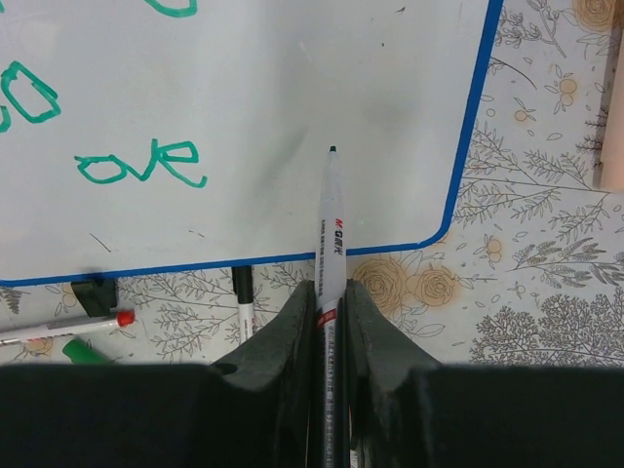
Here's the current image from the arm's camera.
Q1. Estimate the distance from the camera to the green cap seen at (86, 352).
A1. approx. 29.2 cm

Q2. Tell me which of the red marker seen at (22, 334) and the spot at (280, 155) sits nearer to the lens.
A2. the spot at (280, 155)

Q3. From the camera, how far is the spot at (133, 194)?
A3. approx. 23.4 cm

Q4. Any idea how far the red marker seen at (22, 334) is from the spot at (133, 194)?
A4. approx. 14.2 cm

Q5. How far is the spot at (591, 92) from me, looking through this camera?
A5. approx. 30.0 cm

